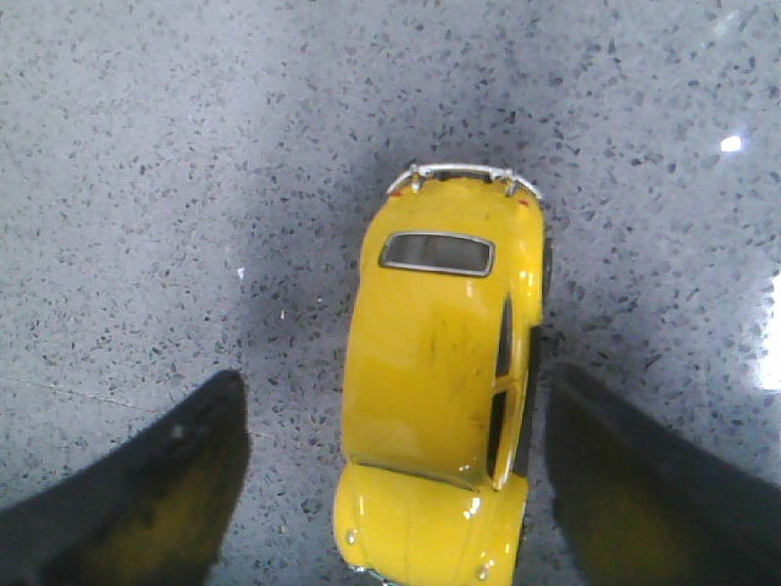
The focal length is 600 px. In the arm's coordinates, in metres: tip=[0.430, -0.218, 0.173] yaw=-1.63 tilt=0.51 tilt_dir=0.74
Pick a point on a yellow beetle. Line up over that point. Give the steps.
Yellow beetle: at (430, 501)
Going straight down, the gripper lands at: (414, 420)
Gap right in the picture ≈ 0.001 m
Gap up in the picture ≈ -0.020 m
Picture right, in the arm's axes = (cos(yaw), sin(yaw)) = (cos(-1.63), sin(-1.63)) = (-0.059, -0.998)
Picture up, in the arm's axes = (-sin(yaw), cos(yaw)) = (0.998, -0.059)
Move = gap right × picture right + gap up × picture up = 0.001 × (-0.059, -0.998) + (-0.020) × (0.998, -0.059) = (-0.020, 0.000) m
Target = tip + move = (0.430, -0.218) + (-0.020, 0.000) = (0.410, -0.218) m
Length of the move = √((-0.020)² + 0.000²) = 0.02000 m
Lined up to begin with (within 0.02 m)? 0.02000 ≥ 0.02, so no
